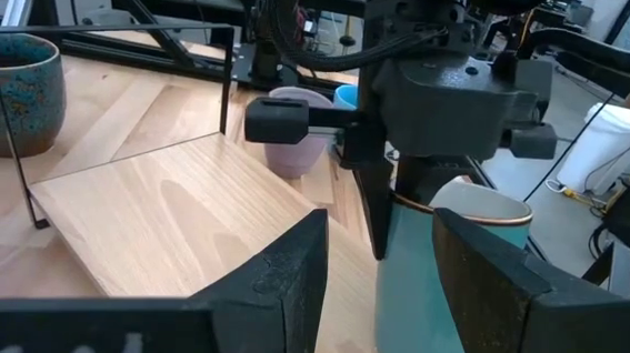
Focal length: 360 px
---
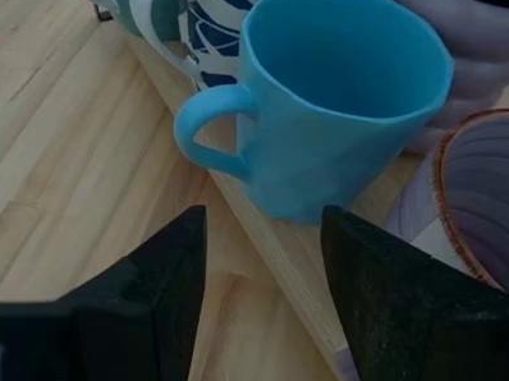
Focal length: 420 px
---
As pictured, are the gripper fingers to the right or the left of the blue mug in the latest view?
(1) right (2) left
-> (2)
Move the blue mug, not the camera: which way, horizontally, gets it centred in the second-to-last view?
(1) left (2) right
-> (1)
